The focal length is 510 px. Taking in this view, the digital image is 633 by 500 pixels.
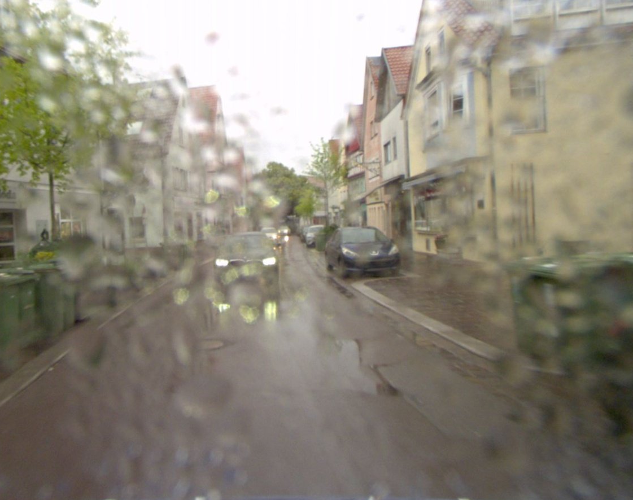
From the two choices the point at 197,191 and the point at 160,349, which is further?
the point at 197,191

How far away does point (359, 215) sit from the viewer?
48062 mm

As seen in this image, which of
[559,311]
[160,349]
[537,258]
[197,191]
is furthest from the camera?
[197,191]

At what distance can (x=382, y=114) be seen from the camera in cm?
3276

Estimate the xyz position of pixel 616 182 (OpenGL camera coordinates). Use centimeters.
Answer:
(813, 193, -1686)

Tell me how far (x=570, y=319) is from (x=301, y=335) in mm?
3942

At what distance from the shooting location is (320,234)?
102ft

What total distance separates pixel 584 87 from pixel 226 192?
36.0 meters

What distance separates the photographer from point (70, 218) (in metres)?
15.6

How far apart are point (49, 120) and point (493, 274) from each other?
13.5 m

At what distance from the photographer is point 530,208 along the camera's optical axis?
1682cm

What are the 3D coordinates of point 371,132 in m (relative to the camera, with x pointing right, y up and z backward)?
(3.53, 8.71, -40.00)

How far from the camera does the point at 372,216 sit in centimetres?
4134

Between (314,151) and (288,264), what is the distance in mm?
10957

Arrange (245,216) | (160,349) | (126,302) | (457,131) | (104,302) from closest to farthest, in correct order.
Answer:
(160,349), (104,302), (126,302), (457,131), (245,216)

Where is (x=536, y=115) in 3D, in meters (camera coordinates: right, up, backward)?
(7.17, 4.65, -19.80)

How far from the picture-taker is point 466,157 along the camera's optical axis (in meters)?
17.6

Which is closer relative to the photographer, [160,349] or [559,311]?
[559,311]

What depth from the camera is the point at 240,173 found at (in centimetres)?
6020

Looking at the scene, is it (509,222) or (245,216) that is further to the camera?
(245,216)

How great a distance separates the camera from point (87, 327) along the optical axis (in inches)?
336

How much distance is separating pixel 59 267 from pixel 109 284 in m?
2.26

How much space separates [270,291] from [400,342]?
736cm
